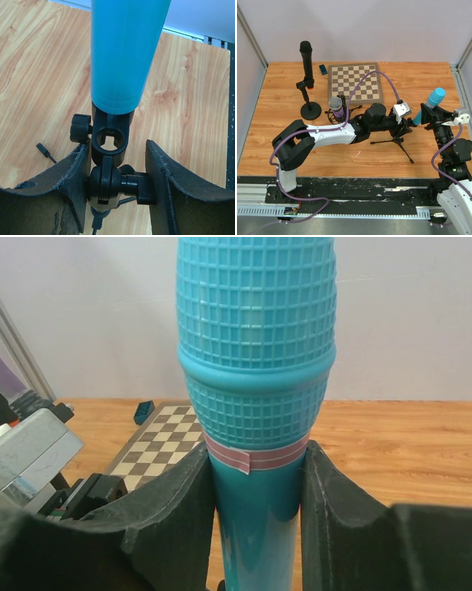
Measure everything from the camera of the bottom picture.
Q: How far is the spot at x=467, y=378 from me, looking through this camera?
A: The camera is 58.0 cm from the spot at x=467, y=378.
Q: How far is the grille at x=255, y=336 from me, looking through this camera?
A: The camera is 7.6 cm from the grille at x=255, y=336.
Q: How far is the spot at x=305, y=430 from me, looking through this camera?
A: The camera is 10.0 cm from the spot at x=305, y=430.
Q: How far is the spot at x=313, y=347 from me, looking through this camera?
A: The camera is 8.1 cm from the spot at x=313, y=347.
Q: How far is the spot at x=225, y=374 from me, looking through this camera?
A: The camera is 8.3 cm from the spot at x=225, y=374.
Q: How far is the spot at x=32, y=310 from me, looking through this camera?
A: The camera is 85.3 cm from the spot at x=32, y=310.
